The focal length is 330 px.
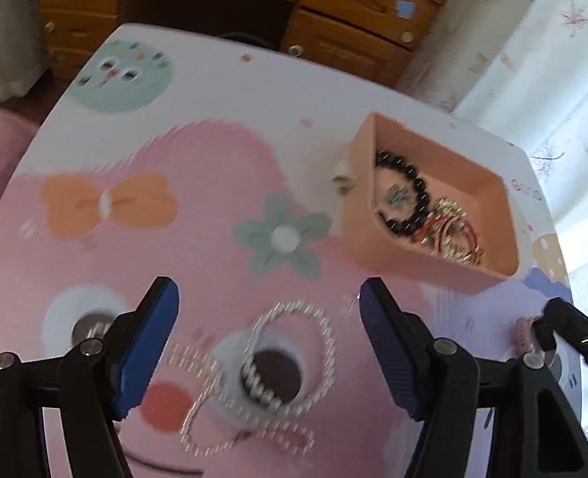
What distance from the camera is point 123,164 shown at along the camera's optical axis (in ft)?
0.77

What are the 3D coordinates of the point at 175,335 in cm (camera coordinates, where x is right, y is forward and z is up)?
(-7.5, 19.7, -6.5)

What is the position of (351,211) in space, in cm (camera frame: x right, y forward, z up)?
(4.6, 26.1, 2.2)

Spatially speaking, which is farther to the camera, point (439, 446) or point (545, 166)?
point (545, 166)

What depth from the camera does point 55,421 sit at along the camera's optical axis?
0.14 m

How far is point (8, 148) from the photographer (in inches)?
13.69

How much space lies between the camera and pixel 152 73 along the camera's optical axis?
0.929 ft

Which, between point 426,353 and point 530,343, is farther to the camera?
point 530,343

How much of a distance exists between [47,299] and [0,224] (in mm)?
77

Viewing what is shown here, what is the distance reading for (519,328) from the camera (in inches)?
10.99

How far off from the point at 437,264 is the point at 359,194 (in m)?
0.08

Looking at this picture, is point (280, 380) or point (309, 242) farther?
point (309, 242)

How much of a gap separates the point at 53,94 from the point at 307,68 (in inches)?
44.18

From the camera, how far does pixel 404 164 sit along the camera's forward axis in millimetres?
312

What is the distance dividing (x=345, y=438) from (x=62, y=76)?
134.0cm

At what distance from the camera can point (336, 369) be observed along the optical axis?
22.0cm

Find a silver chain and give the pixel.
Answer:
[263, 384]

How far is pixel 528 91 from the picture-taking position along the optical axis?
42.9 centimetres
